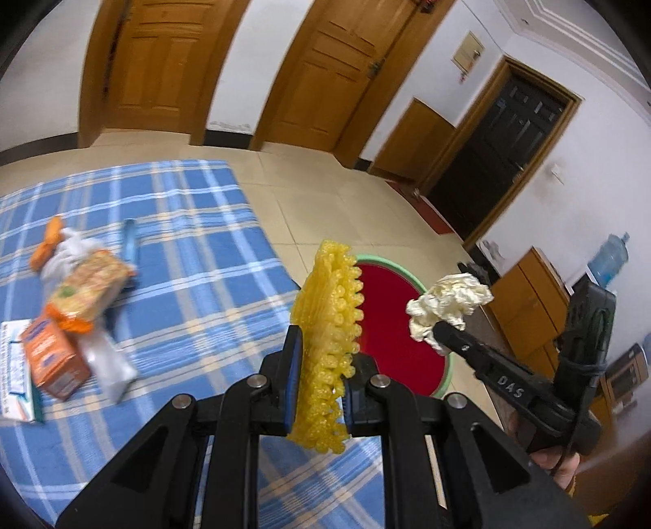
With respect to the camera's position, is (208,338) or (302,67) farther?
(302,67)

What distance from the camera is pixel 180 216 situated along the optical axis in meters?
0.266

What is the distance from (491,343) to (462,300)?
1.586 metres

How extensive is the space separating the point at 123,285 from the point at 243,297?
4.68 inches

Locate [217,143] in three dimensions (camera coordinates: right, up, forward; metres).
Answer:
(-0.744, 0.889, 1.490)

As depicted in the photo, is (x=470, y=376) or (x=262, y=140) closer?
(x=470, y=376)

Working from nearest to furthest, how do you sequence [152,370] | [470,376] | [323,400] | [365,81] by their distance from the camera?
[323,400] < [152,370] < [470,376] < [365,81]

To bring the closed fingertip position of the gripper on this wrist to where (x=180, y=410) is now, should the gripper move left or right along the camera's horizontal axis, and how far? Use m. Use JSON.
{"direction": "left", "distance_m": 0.043}

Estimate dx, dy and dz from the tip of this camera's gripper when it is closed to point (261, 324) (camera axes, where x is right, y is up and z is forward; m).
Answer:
(-0.057, -0.016, 0.095)

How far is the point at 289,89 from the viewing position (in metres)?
1.551

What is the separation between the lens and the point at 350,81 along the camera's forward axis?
5.532 ft

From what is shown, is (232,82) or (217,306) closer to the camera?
(217,306)

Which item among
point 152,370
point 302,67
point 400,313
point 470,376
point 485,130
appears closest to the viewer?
point 152,370

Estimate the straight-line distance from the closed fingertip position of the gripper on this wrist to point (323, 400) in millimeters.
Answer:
49

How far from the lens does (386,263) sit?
0.398 metres

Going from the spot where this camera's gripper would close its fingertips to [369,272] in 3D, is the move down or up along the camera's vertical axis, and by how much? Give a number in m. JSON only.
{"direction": "up", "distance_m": 0.030}

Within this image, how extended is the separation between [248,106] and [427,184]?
6.715 ft

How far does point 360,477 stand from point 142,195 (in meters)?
0.401

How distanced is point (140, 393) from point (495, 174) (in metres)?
2.800

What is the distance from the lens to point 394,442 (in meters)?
0.050

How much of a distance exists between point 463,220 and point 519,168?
861mm

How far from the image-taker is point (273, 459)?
0.148 meters

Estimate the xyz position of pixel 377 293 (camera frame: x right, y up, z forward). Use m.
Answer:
(0.098, -0.043, 0.440)

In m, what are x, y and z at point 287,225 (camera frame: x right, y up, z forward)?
(-0.183, 0.222, 1.253)

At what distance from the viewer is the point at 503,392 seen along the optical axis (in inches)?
4.30

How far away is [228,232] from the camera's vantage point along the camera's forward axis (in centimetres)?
28.4

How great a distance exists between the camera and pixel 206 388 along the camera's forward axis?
0.166m
